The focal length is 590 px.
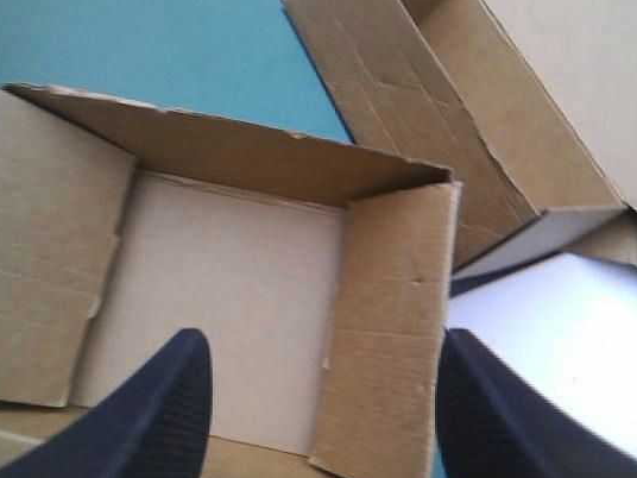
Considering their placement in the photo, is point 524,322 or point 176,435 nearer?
point 176,435

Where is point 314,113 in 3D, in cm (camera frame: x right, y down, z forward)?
(-0.3, -10.0, 46.6)

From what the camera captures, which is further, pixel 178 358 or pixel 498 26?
pixel 498 26

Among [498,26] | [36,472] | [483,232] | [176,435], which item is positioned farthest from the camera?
[498,26]

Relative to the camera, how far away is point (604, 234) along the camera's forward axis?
0.480 metres

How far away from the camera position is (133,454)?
0.077 meters

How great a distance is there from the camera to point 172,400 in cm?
9.4

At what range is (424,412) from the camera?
291 mm

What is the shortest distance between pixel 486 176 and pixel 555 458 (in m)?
0.334

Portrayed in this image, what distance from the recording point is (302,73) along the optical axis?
0.476 meters

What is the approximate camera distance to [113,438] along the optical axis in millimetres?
80

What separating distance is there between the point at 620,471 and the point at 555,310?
0.442 m

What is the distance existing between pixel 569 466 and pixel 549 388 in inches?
16.76

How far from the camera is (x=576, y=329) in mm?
481

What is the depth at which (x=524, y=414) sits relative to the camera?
87mm

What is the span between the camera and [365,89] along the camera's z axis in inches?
17.95

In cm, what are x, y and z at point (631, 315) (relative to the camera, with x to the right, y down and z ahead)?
(25.5, 6.2, 48.7)

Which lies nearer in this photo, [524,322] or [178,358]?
[178,358]

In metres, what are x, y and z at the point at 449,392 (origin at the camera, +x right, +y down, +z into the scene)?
(0.024, 0.029, 0.111)

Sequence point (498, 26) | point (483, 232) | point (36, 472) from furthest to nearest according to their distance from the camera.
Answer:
point (498, 26)
point (483, 232)
point (36, 472)

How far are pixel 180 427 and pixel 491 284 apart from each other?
0.427 m

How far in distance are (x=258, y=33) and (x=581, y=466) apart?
46.4cm
